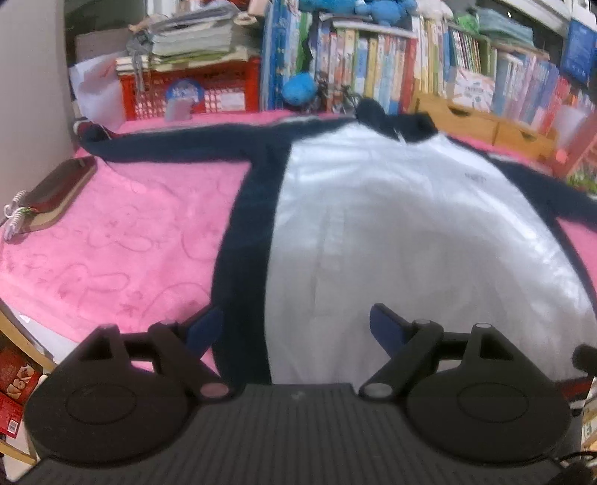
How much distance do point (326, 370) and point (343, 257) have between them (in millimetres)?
93

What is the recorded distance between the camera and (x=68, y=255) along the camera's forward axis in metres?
0.22

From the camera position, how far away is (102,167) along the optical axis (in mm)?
354

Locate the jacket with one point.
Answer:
[391,231]

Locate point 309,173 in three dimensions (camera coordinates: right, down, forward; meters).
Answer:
(0.014, -0.083, 0.333)

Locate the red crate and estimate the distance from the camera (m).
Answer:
(193, 90), 0.545 m

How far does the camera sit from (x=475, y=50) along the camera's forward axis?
1.562 feet

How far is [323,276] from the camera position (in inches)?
7.87

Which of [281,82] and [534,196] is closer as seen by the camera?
[534,196]

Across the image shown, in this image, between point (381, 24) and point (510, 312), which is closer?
point (510, 312)

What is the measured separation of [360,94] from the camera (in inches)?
23.25

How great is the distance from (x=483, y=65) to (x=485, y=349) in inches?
30.38

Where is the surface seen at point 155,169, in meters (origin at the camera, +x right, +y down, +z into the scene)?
(-0.205, -0.104, 0.354)

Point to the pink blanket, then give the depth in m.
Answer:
[112,231], 0.248 m

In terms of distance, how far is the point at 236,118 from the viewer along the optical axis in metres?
0.54

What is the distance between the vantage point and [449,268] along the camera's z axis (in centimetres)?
21.0

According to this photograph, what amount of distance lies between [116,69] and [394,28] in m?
0.67

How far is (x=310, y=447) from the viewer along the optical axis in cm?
4.2

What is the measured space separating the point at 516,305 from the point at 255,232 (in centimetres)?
23.7

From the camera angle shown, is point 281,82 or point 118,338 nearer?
point 118,338
